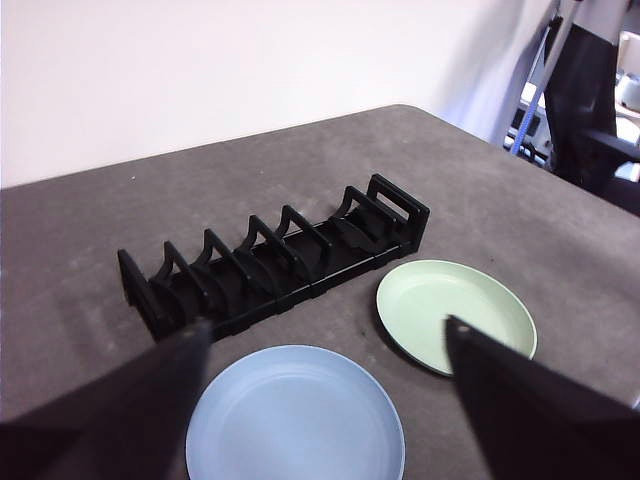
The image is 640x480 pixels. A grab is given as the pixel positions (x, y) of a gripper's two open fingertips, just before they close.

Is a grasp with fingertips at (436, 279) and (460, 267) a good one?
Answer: No

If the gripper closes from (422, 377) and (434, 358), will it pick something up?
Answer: Yes

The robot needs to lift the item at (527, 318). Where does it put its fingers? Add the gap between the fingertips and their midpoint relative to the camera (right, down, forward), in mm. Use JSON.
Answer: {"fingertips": [[475, 300], [509, 286]], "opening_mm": 67, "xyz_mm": [230, 73, 634]}

